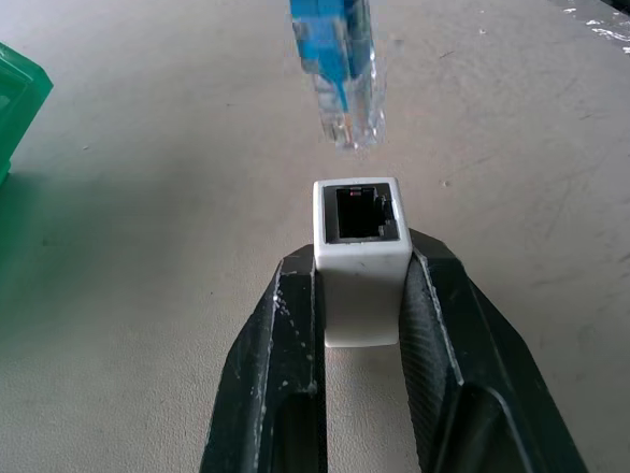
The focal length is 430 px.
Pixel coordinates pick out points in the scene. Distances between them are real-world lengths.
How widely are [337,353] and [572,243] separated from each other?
2.81 inches

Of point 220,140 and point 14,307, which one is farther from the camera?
point 220,140

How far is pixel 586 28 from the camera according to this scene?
0.634 ft

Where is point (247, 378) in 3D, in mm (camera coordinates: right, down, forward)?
(-10, 21, 63)

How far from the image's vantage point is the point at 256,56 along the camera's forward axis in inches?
8.05

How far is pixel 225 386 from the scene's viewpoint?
0.063 metres

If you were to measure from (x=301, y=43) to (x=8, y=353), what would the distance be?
11.0 centimetres

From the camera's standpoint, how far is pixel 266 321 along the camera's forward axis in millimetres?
70

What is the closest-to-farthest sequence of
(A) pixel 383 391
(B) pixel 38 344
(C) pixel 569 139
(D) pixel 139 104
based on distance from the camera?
(A) pixel 383 391
(B) pixel 38 344
(C) pixel 569 139
(D) pixel 139 104

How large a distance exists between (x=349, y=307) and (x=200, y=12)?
8.94 inches

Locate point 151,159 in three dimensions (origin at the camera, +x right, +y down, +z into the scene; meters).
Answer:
(-0.061, -0.029, 0.159)

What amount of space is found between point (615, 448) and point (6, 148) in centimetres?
17.7

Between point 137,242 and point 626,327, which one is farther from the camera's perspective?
point 137,242

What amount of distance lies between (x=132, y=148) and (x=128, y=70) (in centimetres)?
6.7

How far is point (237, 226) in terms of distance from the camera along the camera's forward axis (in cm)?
13.2

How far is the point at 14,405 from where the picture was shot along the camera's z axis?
0.102 meters

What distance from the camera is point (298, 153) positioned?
15.3cm

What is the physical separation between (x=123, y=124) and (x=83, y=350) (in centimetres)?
10.4

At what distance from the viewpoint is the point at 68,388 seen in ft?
0.338

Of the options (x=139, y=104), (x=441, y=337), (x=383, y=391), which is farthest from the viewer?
(x=139, y=104)

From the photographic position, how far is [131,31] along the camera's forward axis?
0.237 m

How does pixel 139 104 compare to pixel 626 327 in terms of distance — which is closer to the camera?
pixel 626 327

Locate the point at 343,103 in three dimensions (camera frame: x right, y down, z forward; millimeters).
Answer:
(4, -21, 66)
